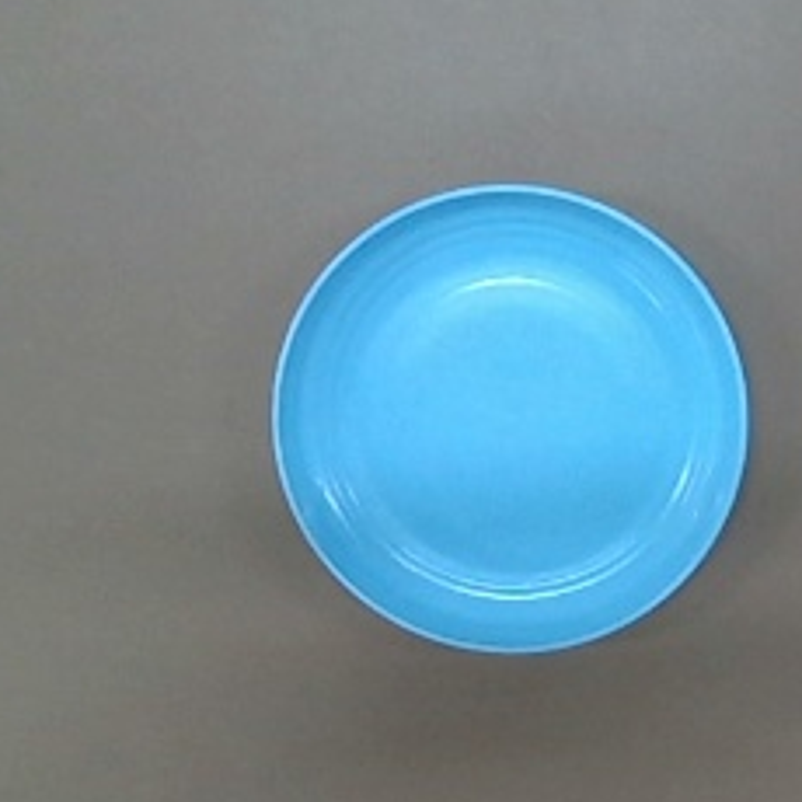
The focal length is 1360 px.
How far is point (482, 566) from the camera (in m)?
0.59
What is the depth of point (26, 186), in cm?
57.3
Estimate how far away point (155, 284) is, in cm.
57.9
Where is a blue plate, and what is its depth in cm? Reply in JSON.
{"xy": [507, 392], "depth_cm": 58.1}
